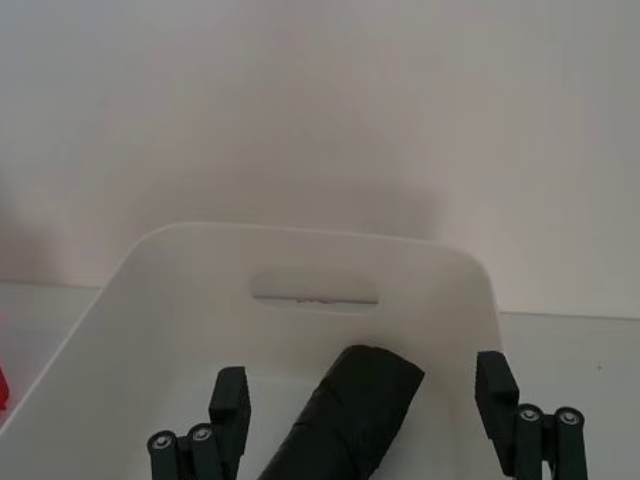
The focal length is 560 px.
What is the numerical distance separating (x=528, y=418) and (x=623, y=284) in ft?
1.064

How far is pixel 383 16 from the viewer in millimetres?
313

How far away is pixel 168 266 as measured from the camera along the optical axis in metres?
0.333

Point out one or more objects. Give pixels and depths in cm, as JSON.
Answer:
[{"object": "black roll", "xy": [354, 422], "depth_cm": 30.1}]

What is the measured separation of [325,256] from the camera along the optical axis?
1.091 ft

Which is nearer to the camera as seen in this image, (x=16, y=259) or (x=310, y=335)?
(x=310, y=335)

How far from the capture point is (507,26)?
0.309 meters

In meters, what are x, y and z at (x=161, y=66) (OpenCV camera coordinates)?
(-0.098, -0.108, 0.345)

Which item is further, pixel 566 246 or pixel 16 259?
pixel 16 259

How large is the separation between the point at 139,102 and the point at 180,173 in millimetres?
56

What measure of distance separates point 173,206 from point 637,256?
0.340 m

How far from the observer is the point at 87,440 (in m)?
0.276

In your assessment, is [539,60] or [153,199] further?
[153,199]

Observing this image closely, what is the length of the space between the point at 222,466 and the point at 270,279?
0.683ft

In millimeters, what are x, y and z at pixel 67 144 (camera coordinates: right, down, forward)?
(-172, -66, 385)

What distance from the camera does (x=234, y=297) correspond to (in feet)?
1.167

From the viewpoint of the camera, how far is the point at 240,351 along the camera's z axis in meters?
0.378

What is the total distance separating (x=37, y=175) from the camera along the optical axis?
0.402 metres
